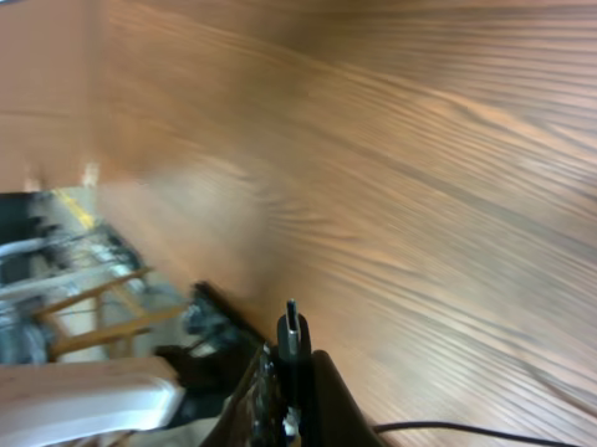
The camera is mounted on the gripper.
The real-world distance between pixel (552, 112) and pixel (113, 145) is approximately 72.3 centimetres.
Pixel (113, 145) has a depth from the camera of 77.0 centimetres.
The estimated depth of pixel (357, 354) from the camera is 45.7 centimetres.
Between pixel (552, 112) and pixel (510, 354), the more distant from the lens is pixel (510, 354).
Comparing pixel (98, 24) with pixel (266, 298), the nearer to the camera is pixel (266, 298).
The range from the camera to pixel (261, 224) is 52.7 centimetres.
